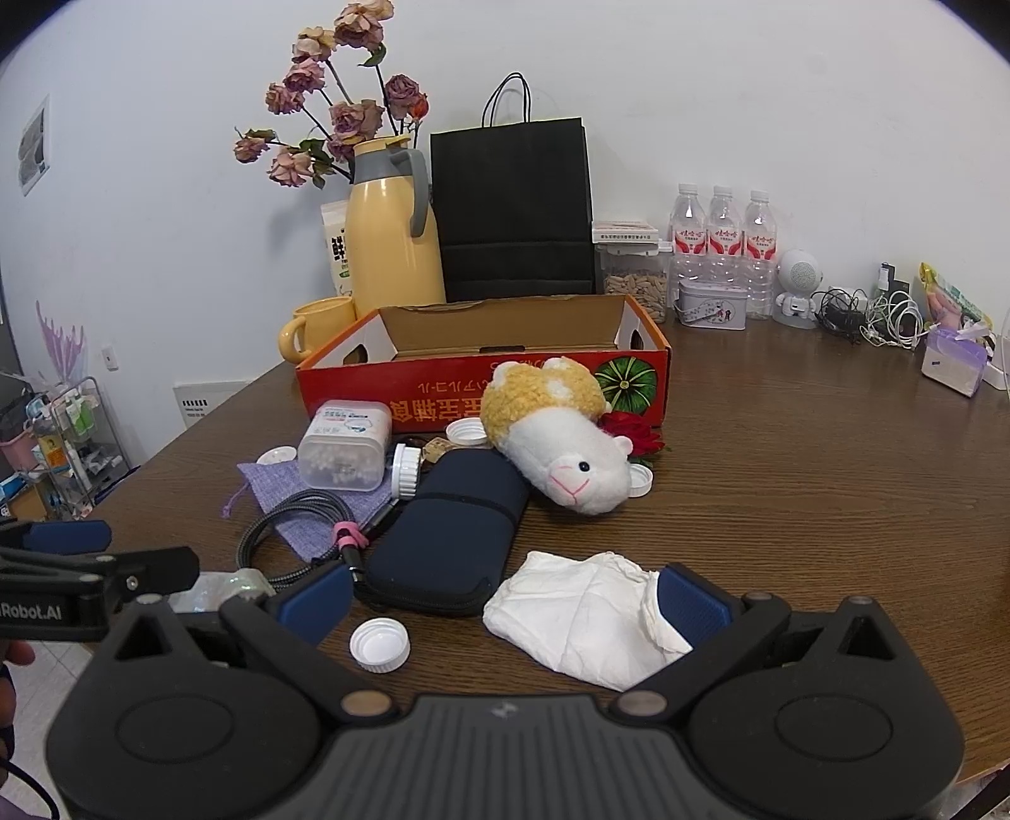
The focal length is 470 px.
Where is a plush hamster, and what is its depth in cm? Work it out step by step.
Position in the image: (538, 414)
Opposite edges: (498, 365), (628, 495)
Apparent span = √((628 - 498)² + (495 - 365)²) = 184 px
Actual span ≈ 11.9 cm
Distance from the camera = focal length × actual span / apparent span = 470 × 11.9 / 184 = 30.4 cm
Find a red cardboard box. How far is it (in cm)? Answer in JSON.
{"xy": [429, 363], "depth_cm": 37.5}
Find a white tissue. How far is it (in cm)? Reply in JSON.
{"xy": [587, 619], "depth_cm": 21.7}
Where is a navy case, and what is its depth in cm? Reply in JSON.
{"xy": [440, 562], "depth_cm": 24.1}
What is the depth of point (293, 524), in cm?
30.6
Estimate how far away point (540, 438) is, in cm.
28.2
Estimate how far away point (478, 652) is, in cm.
21.6
